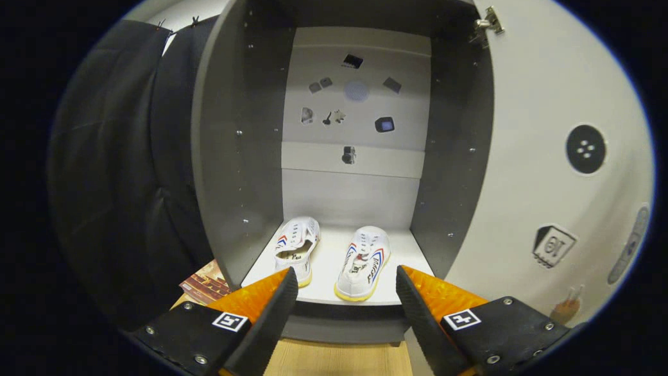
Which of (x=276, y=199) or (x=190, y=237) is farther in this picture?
(x=190, y=237)

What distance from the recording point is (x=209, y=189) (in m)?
0.242

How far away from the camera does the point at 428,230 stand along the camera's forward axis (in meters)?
0.415

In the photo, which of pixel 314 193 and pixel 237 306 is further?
pixel 314 193

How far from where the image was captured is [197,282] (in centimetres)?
48.1

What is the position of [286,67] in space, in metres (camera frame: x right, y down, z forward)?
(-0.121, -0.331, 0.422)

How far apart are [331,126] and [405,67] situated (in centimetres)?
25.8

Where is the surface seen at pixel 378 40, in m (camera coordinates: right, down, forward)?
(0.104, -0.431, 0.401)

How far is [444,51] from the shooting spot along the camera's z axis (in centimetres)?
31.2

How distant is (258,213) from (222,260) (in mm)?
146

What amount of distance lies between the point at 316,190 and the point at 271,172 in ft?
0.433

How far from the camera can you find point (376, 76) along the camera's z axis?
17.12 inches

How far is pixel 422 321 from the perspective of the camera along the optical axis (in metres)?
0.083

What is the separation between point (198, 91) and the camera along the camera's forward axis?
18.3cm

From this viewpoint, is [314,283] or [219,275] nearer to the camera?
[314,283]

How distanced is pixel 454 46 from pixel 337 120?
33.4 cm

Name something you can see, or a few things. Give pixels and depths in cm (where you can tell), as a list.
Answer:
- metal hinge (488, 22)
- open shoe cabinet (241, 138): 31.0 cm
- wooden floor (331, 371)
- cabinet door (549, 156)

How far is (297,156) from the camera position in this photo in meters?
0.506
